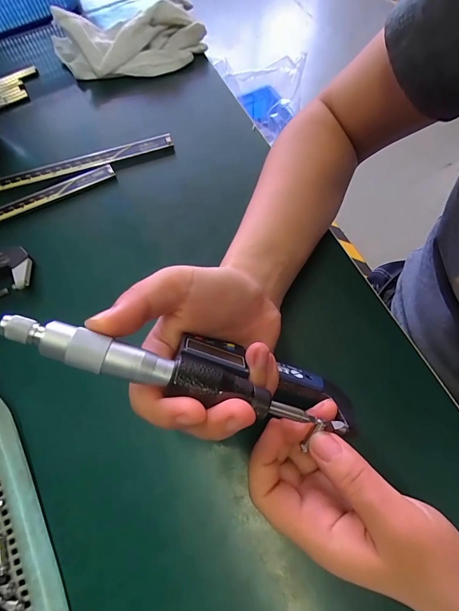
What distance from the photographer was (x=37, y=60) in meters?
0.44

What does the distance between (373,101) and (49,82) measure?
14.14 inches

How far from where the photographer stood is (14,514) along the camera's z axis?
0.21m

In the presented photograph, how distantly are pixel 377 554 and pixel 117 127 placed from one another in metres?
0.45

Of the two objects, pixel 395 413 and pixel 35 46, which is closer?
pixel 395 413

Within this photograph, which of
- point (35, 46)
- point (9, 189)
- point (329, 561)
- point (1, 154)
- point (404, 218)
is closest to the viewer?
point (329, 561)

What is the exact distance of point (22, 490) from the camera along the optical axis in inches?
8.42

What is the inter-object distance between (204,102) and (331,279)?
9.97 inches

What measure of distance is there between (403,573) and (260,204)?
0.23 m

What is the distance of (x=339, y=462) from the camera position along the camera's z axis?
0.16m

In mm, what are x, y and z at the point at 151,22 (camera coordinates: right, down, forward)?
(-85, -307, 383)

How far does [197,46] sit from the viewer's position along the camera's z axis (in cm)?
40.5

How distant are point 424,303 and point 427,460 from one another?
0.16 meters

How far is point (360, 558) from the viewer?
14.1 centimetres

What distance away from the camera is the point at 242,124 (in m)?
0.37

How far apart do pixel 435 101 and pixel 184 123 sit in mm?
239

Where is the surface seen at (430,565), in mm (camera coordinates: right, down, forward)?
(84, 109, 130)

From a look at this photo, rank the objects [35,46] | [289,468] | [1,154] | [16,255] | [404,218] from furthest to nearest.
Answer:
[404,218] → [35,46] → [1,154] → [16,255] → [289,468]

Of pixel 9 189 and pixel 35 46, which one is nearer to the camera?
pixel 9 189

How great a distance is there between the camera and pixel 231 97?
37.9cm

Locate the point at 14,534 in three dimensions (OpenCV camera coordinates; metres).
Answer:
(-0.139, 0.149, 0.204)

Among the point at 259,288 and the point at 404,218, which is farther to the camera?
the point at 404,218

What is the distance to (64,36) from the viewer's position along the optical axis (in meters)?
0.39
